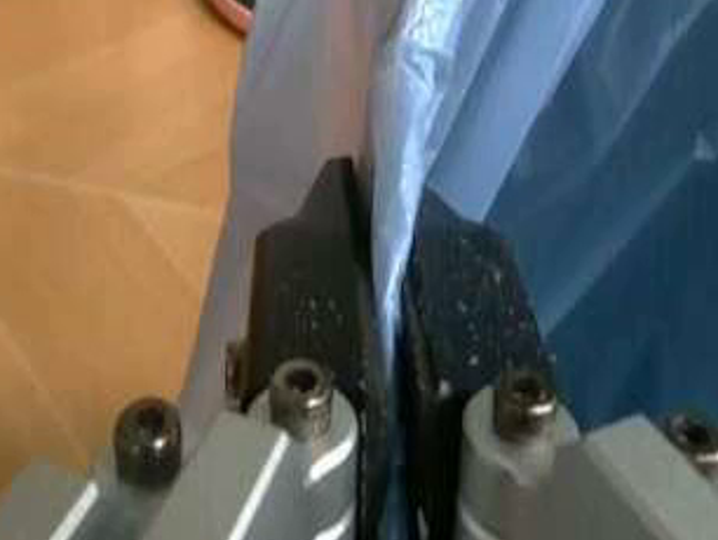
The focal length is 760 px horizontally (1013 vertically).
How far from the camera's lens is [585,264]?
25.3 centimetres

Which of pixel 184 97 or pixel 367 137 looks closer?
pixel 367 137

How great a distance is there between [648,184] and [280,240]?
0.161 m

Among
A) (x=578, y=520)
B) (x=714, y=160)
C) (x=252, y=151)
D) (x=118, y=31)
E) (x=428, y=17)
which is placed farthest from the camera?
(x=118, y=31)

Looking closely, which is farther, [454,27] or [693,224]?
[693,224]

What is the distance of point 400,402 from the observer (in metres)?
0.107

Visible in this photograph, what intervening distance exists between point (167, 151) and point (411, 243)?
2.070 ft

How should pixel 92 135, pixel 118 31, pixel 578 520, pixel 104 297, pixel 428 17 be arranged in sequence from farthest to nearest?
1. pixel 118 31
2. pixel 92 135
3. pixel 104 297
4. pixel 428 17
5. pixel 578 520

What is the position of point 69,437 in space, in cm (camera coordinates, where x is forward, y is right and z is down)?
(52.0, -20.2, 8.7)

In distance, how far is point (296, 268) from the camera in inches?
4.31

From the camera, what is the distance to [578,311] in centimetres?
26.3

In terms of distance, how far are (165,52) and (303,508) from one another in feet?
2.476

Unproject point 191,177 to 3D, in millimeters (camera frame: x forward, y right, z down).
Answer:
(699, -157, -65)

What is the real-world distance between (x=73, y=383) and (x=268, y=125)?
442mm

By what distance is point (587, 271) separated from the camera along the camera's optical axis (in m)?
0.254

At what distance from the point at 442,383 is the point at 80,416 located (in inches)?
19.26

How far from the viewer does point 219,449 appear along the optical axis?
0.268 feet

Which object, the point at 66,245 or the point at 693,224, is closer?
the point at 693,224

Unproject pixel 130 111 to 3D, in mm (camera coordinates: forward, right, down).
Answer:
(723, -224, -116)

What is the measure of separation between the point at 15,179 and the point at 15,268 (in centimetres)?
8.1

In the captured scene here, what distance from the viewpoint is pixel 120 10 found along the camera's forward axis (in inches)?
31.71

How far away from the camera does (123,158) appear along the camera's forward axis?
0.686 m

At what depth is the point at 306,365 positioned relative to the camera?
0.302 feet
